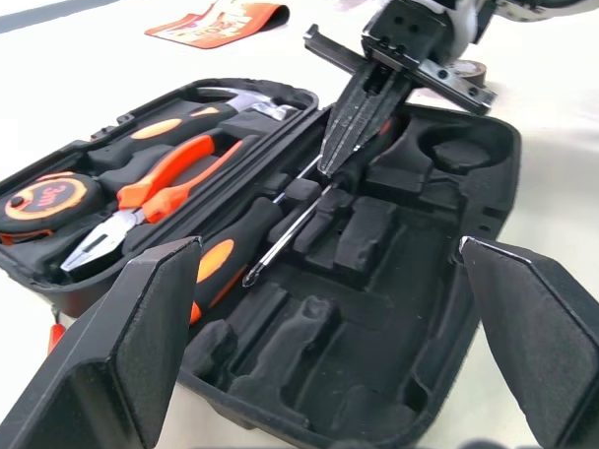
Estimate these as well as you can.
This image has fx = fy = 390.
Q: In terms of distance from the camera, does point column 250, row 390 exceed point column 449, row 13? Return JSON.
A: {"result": false}
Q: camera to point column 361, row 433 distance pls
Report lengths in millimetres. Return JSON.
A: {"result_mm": 125}
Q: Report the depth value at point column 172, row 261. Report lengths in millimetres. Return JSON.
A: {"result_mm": 83}
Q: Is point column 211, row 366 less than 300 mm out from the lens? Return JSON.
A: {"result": true}
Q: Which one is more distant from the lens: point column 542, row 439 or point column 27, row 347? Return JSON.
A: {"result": "point column 27, row 347"}
